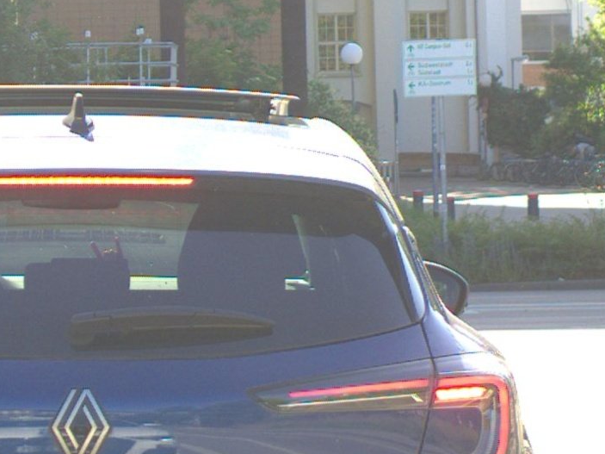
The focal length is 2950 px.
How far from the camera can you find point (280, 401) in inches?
195

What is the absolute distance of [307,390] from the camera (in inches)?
195

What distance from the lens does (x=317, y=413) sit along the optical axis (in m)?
4.93

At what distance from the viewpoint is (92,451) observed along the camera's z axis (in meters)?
4.77

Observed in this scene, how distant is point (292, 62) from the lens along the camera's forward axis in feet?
224

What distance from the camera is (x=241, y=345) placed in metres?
4.97

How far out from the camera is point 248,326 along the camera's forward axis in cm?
501

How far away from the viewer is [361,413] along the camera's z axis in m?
4.96

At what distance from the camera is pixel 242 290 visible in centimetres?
501
